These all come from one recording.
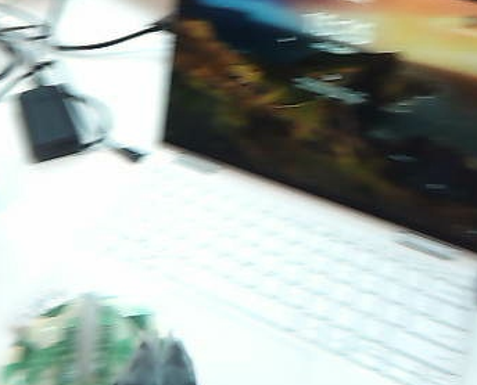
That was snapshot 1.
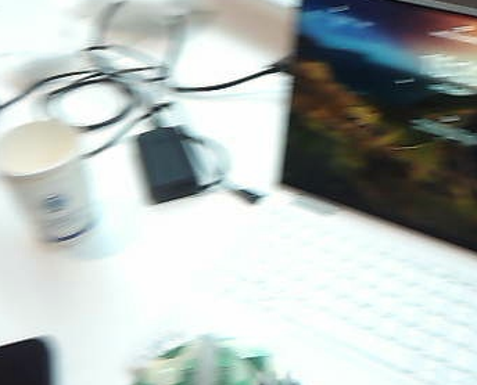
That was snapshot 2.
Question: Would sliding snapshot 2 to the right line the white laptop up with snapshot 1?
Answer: No.

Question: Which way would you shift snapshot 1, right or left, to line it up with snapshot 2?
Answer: Right.

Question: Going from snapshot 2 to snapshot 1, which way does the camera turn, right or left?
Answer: Right.

